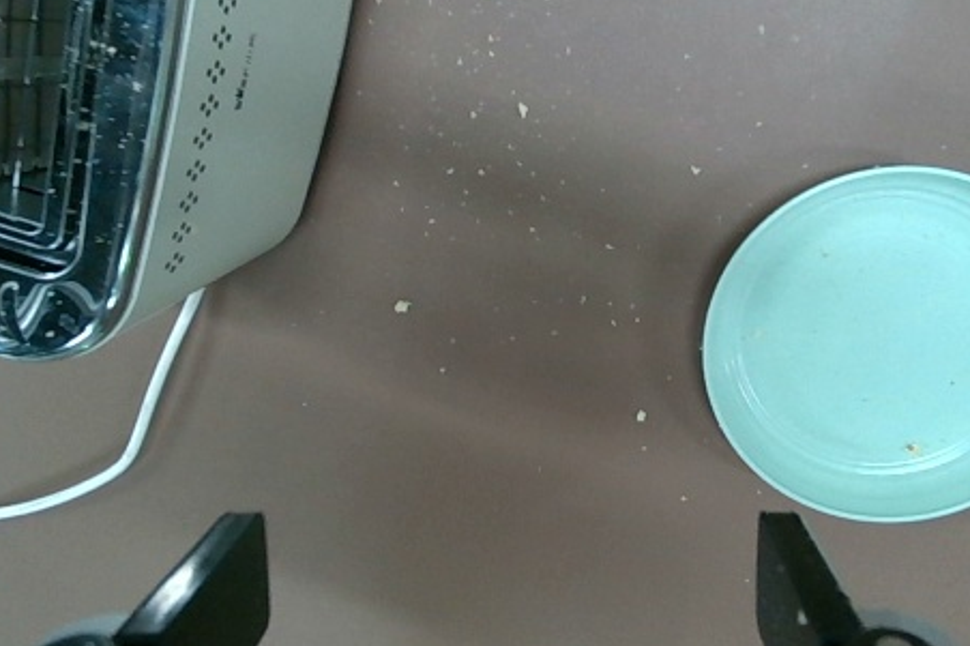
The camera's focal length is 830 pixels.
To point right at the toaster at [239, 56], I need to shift 4.6 in left and 4.3 in up.
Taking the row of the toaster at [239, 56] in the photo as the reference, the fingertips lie below it.
